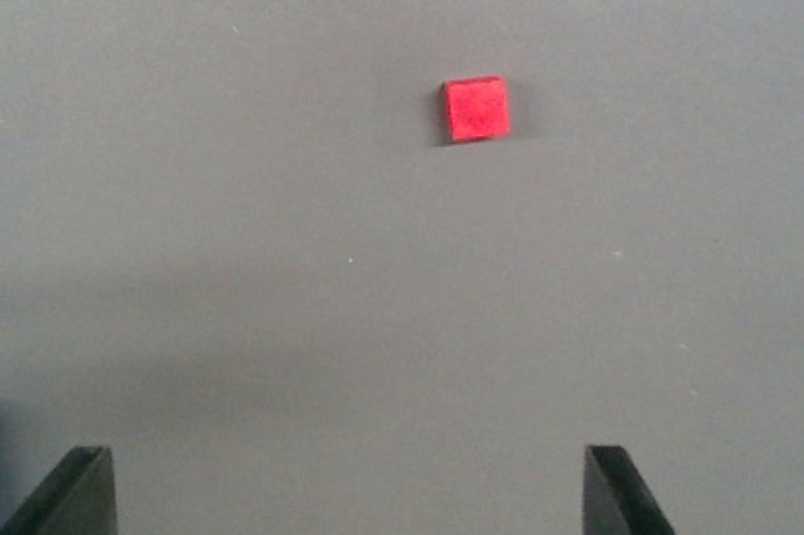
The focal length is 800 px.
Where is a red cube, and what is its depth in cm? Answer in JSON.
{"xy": [474, 102], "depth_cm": 51.9}
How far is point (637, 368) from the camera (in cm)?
58.1
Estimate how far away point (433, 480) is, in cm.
59.6
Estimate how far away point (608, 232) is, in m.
0.56
